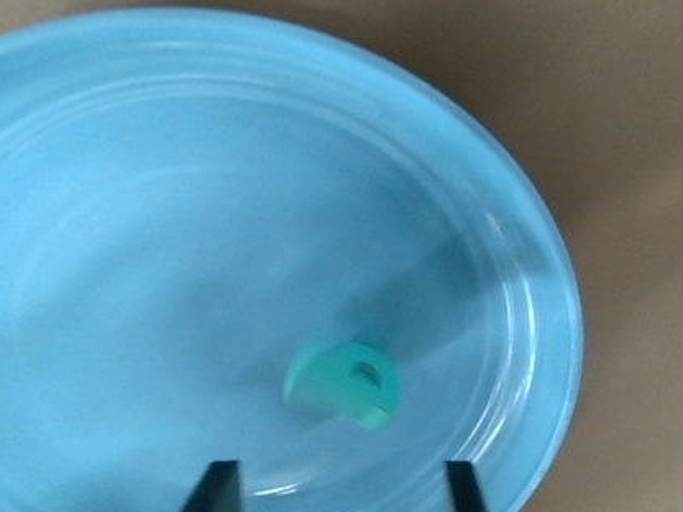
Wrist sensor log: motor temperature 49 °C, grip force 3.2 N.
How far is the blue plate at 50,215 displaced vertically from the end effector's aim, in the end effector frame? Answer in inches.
2.8 inches up in the tool frame.
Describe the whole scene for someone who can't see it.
The camera looks down at a shiny, round blue dish resting on a plain brown surface. A small teal-green piece with a hole in it sits inside the dish, casting a soft shadow. Two dark gripper tips show at the bottom edge of the picture.
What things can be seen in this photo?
A small teal-green piece with a hole in it, a round blue dish, a plain brown surface and the dark tips of a gripper.
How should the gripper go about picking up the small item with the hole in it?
Close the jaws gently on its opposite sides, keeping clear of the surface beneath, and then lift straight up.
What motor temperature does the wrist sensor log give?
49 °C
